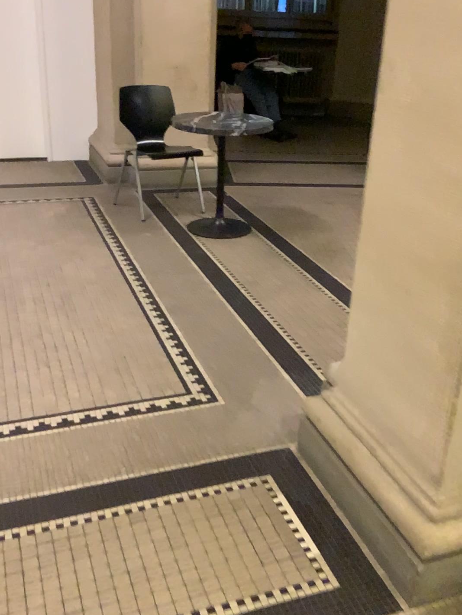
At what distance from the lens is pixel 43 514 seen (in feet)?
6.74

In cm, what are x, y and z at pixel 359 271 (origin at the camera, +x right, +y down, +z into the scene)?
(38, -11, 203)

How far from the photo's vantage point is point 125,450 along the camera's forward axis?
2347mm

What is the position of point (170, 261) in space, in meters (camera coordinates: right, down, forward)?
(-0.35, -0.26, 3.98)

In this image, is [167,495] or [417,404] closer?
[417,404]

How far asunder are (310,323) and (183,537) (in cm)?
154

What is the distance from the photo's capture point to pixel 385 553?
6.18ft

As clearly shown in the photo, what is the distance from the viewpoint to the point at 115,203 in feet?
16.4

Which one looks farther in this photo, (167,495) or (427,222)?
(167,495)

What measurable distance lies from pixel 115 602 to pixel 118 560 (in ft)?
0.48

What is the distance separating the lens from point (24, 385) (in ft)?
8.88

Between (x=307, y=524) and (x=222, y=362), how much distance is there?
1.02 m

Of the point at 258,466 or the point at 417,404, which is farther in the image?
the point at 258,466

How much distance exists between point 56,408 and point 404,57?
1703mm

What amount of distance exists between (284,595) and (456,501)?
1.66 feet

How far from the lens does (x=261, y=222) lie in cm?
473

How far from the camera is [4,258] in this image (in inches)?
155

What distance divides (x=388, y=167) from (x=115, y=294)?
203cm

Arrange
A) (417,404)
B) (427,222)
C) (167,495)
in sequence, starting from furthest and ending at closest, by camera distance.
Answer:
(167,495)
(417,404)
(427,222)

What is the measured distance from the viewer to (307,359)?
118 inches

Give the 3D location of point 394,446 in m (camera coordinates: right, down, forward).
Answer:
(0.46, 0.39, 1.96)

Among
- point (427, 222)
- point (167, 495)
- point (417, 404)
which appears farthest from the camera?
point (167, 495)

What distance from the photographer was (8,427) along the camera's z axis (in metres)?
2.44
